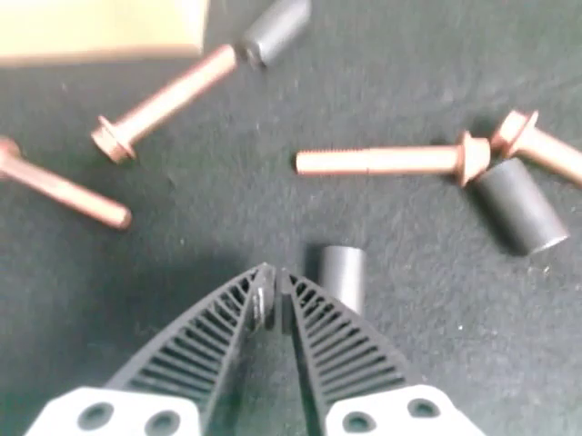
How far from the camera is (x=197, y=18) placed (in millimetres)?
206

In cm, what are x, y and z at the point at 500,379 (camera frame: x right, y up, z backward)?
(7.8, -6.1, -15.2)

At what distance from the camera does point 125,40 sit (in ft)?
0.68

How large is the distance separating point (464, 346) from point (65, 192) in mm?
175

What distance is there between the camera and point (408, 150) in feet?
0.57

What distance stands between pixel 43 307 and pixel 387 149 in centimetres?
16.0

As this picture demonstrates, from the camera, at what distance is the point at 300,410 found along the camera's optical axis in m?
0.15

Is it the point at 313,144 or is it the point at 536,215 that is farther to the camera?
the point at 313,144

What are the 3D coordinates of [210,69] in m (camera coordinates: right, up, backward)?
(-0.036, 0.068, -0.198)

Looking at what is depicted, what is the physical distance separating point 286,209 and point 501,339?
9.7 centimetres

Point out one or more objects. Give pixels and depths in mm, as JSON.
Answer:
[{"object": "bolt", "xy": [386, 161], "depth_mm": 174}, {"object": "short sleeve", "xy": [343, 277], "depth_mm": 151}, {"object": "larger sleeve", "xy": [518, 204], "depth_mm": 157}]

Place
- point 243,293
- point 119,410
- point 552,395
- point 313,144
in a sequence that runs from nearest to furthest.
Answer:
point 119,410, point 243,293, point 552,395, point 313,144

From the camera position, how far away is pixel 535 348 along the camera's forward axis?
6.08 inches

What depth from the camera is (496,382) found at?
0.15 meters

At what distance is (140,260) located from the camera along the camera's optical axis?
0.18 meters

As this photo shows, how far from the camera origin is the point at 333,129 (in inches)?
7.47

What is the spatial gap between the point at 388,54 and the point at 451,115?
43 mm
